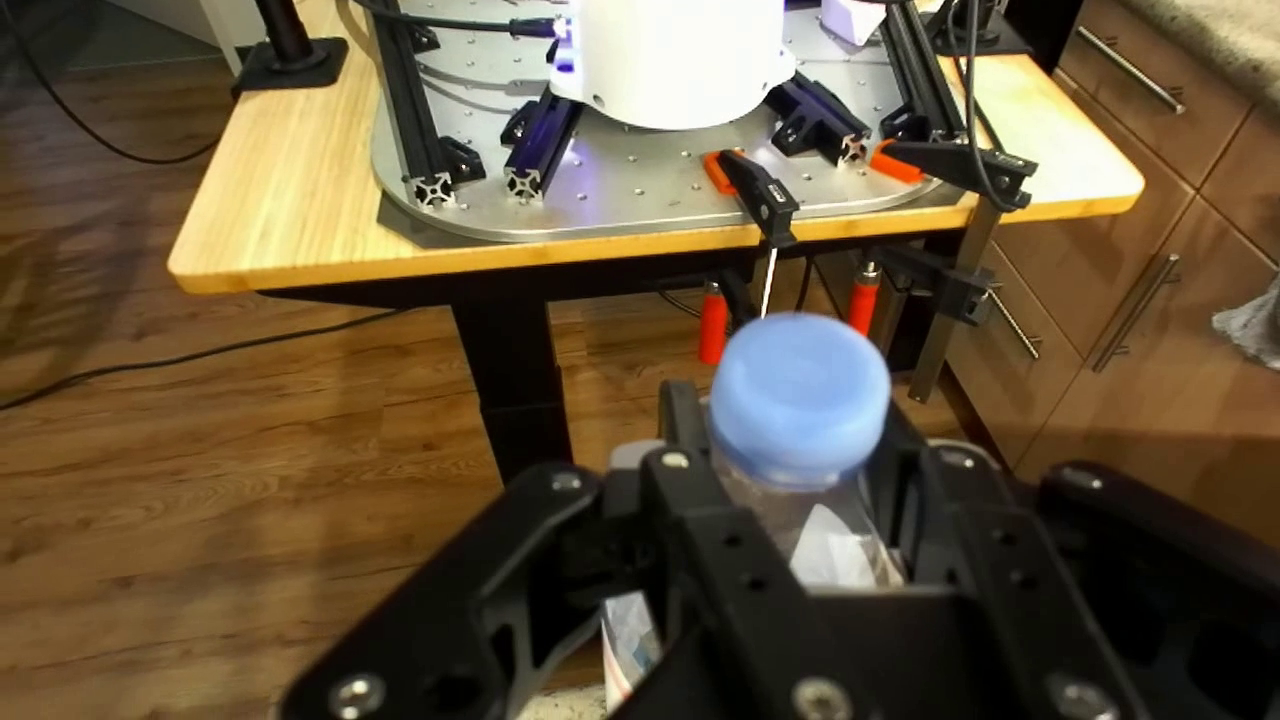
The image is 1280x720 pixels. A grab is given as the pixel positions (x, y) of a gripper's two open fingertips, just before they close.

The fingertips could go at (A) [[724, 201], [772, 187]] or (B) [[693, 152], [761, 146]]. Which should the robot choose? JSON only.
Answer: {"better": "A", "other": "slips"}

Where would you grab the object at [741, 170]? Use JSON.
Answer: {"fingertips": [[721, 224], [824, 219]]}

